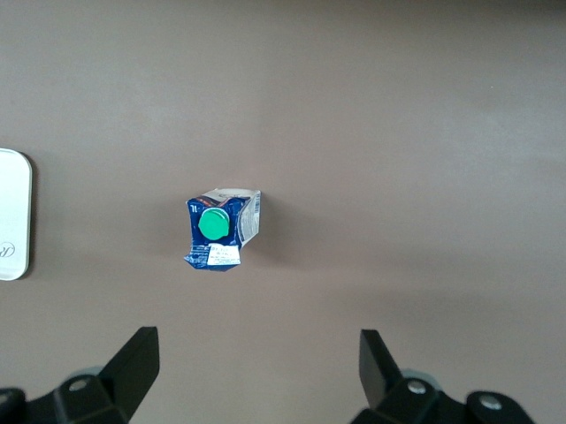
Determine whether the green cap at [215, 220] is positioned to the right of the gripper in the frame. Return a boolean.
Answer: False
Along the approach direction, how far must the gripper still advance to reach the green cap at [215, 220]? (in metres) Roughly is fine. Digits only.
Answer: 0.20
